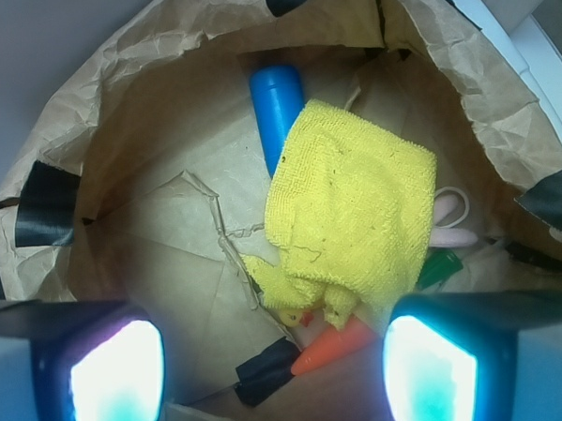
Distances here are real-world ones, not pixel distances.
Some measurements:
Any idea how far point [204, 159] is from point [250, 123]? 0.044 m.
Depth of point [392, 94] from the viewer? 0.215 m.
Q: distance between point [145, 218] and point [392, 94]? 0.201 m.
Depth to point [204, 159], please. 0.230 m.
What's the range from the camera to point [193, 159]? 0.230 m.
